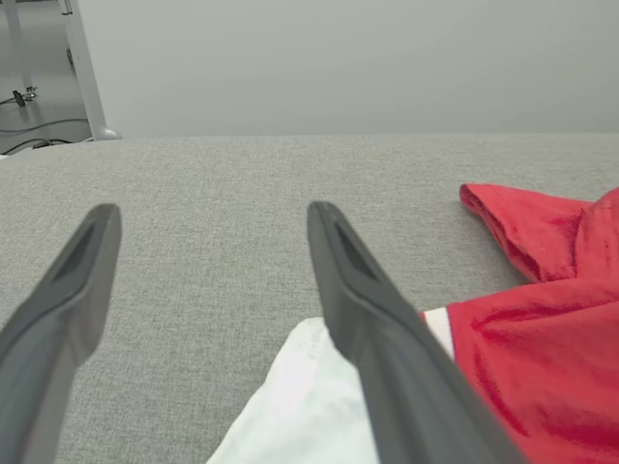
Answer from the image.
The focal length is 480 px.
**Question:** When you look at this photo, can you tell me which of the two, pixel (10, 395) or pixel (394, 23), is positioned farther away from the camera that took it?
[A] pixel (10, 395) [B] pixel (394, 23)
**Answer:** B

**Question:** Estimate how far from the lens pixel (201, 275) is.
[A] 538 millimetres [B] 2119 millimetres [C] 1068 millimetres [D] 271 millimetres
**Answer:** D

**Question:** depth from camera for pixel (160, 458)
[A] 325 millimetres [B] 192 millimetres
**Answer:** B

**Question:** Report the depth value at pixel (537, 275).
[A] 1698 millimetres [B] 904 millimetres [C] 481 millimetres [D] 256 millimetres
**Answer:** D

